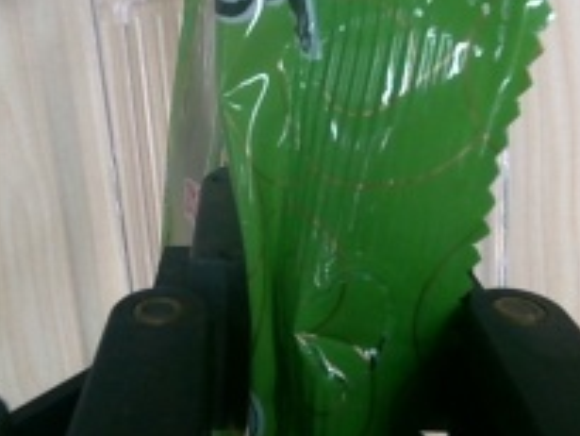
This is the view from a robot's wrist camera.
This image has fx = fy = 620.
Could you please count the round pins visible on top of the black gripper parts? Two
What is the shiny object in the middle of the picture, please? A green plastic packet
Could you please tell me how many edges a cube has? A cube has twelve edges.
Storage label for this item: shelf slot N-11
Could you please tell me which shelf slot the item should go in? The item should go in shelf slot N-11.
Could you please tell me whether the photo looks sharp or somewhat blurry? Somewhat blurry
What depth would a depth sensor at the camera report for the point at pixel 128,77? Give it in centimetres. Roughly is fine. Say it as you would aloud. Twenty-nine centimetres
